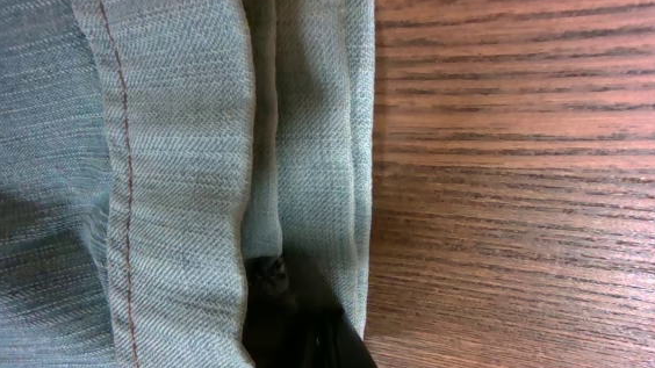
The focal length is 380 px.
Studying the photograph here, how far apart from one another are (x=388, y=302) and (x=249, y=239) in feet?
0.119

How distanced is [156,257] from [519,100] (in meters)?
0.077

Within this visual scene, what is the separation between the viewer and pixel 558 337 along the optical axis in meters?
0.081

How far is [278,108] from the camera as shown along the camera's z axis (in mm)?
76

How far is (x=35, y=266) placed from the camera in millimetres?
120

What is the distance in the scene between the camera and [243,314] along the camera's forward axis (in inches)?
3.06

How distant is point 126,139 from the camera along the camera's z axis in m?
0.082

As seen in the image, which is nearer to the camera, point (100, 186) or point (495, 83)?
point (495, 83)

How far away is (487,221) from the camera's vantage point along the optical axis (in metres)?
0.074

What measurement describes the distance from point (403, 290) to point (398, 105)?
0.142 feet

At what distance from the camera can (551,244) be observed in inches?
2.86

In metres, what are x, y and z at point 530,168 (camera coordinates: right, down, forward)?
(0.037, -0.003, 0.068)

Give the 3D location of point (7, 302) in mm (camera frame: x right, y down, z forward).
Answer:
(-105, 39, 122)

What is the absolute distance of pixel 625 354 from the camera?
3.06 inches

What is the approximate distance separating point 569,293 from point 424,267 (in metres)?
0.029

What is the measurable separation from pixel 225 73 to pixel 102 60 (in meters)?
0.031

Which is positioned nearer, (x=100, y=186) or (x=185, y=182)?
(x=185, y=182)

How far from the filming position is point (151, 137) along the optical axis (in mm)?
79

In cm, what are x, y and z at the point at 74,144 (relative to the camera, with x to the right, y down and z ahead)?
(-6.6, -1.0, 9.8)

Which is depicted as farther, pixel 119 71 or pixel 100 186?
pixel 100 186

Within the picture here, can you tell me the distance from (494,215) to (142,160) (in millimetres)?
73
